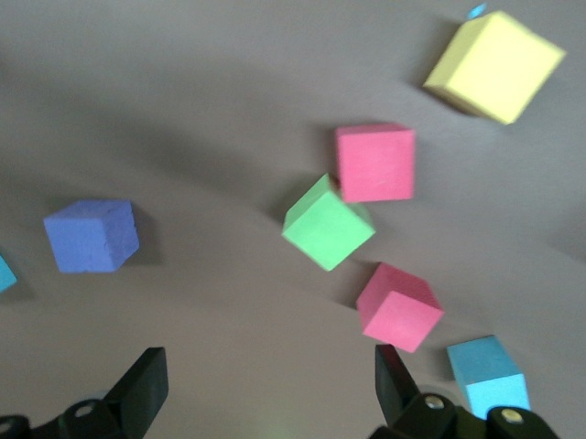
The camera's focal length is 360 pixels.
If the light blue block seen at (x=491, y=381) started tipping sideways toward the green block seen at (x=326, y=228), which side of the light blue block seen at (x=491, y=381), right or left as the camera sees it, would need a brace?
Answer: left
To keep a tool well away from the red-pink block seen at (x=399, y=310), on which side of the light blue block seen at (x=491, y=381) should it wait, right or left in the image?
Answer: right
